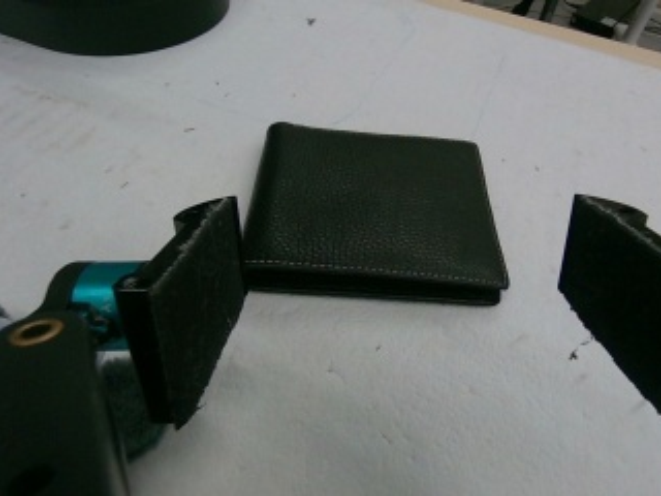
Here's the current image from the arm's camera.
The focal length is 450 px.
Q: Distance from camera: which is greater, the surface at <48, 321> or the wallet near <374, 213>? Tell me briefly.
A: The wallet near <374, 213>, it's more distant.
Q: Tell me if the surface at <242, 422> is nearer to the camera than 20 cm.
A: Yes
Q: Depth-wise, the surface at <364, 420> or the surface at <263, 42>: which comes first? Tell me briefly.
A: The surface at <364, 420>, it seems.
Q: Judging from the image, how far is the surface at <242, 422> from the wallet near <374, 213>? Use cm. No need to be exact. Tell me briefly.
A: That's roughly 10 cm.
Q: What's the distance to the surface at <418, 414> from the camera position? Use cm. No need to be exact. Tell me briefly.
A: Its depth is about 16 cm.
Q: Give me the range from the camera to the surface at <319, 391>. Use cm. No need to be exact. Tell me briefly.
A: Maybe 16 cm.
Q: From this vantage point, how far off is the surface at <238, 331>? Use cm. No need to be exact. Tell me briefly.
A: 18 cm from the camera.
